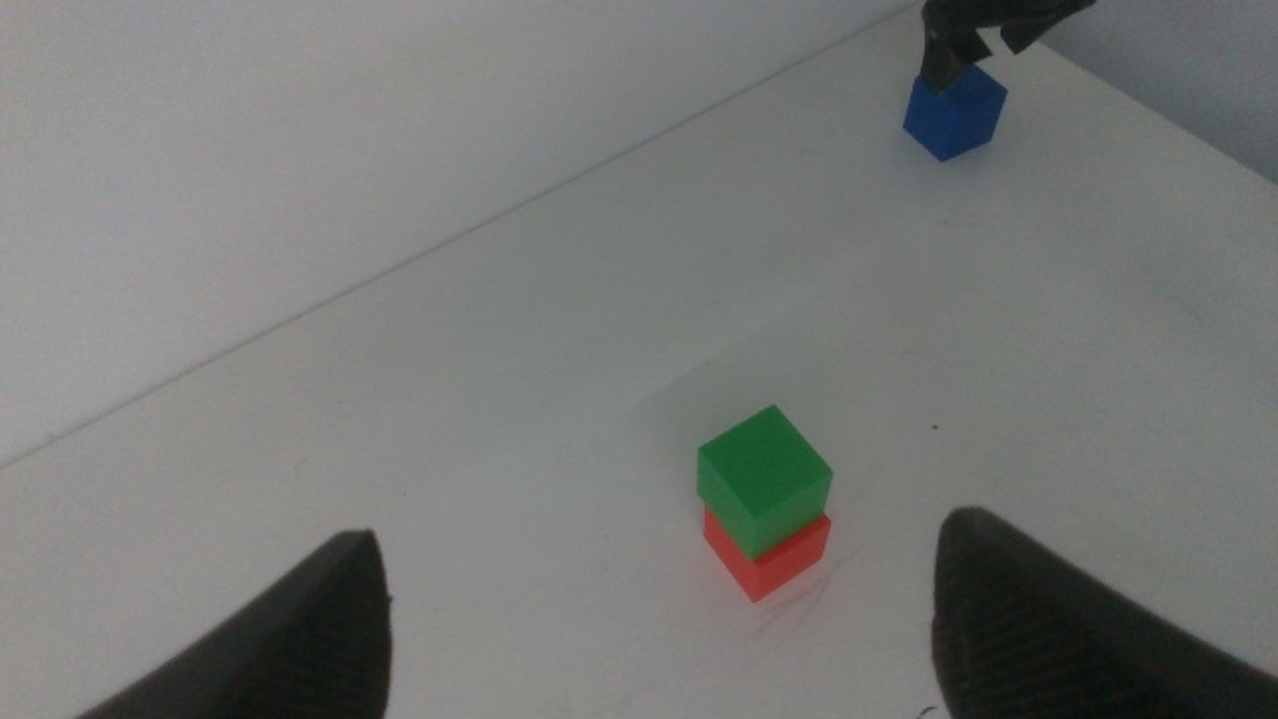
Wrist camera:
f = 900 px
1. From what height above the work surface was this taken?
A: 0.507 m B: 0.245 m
A
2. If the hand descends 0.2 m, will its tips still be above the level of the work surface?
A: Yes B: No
A
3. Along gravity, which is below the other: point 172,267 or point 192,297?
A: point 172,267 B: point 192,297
B
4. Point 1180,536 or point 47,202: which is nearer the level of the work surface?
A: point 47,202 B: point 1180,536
B
